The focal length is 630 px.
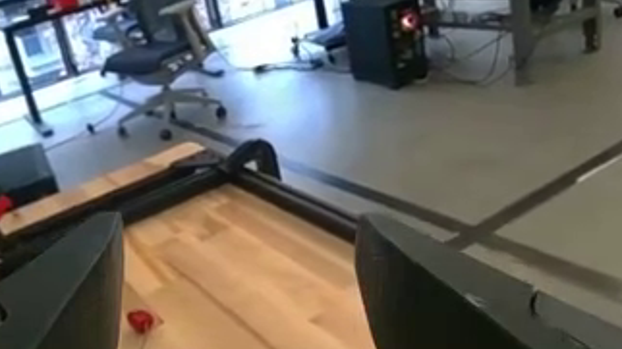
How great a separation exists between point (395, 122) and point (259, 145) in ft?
8.435

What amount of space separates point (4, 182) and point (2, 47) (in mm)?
2709

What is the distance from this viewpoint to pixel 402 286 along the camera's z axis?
0.094 metres

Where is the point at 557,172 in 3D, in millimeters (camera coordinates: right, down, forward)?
(907, -15, 2575)

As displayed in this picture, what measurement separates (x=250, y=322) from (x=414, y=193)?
2.132m

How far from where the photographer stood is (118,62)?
12.089 ft

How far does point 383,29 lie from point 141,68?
1.426m

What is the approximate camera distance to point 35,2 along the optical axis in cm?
427.3

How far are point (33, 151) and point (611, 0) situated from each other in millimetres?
3647

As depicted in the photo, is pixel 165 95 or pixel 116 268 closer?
pixel 116 268

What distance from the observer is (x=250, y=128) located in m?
3.618

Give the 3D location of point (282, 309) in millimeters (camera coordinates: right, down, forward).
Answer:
(-25, 111, 532)

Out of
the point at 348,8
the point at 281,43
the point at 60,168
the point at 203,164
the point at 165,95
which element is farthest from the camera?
the point at 281,43

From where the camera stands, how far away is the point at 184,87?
4.528 meters

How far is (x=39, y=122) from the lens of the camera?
421.7 centimetres

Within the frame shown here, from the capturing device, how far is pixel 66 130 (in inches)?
164.33

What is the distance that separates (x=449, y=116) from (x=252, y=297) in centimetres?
282.7

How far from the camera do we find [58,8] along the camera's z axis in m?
3.622

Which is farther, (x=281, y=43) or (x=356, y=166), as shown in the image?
(x=281, y=43)

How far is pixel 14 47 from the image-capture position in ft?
13.457

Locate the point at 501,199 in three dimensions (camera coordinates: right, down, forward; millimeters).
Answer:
(673, 84, 2457)

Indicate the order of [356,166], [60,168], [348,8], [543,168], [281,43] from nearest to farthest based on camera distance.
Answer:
[543,168]
[356,166]
[60,168]
[348,8]
[281,43]

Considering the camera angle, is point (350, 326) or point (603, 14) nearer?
point (350, 326)
